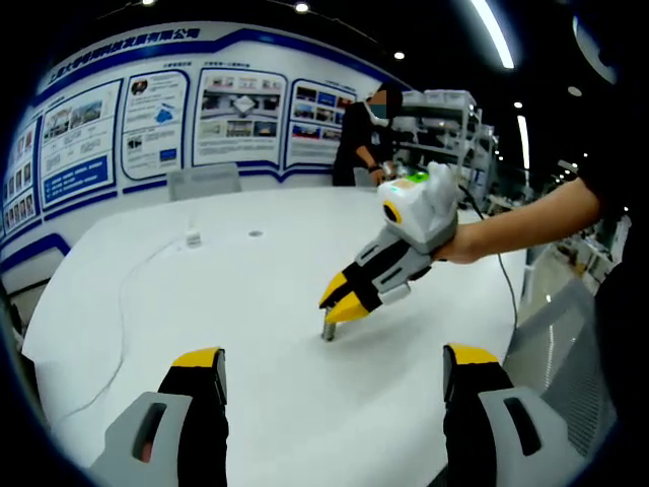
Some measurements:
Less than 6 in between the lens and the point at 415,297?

No

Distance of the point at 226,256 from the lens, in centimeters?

The estimated depth of the point at 226,256 from the camera is 42.6 cm.

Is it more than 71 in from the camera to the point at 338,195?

No

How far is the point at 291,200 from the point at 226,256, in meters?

The straight-line distance between the point at 291,200 and the point at 226,256 is 0.554 m.

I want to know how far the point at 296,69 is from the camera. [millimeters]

Looking through the camera, the point at 296,69 is about 1764 mm away.

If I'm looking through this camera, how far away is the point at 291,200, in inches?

The camera sees the point at 291,200 at a depth of 36.5 in.

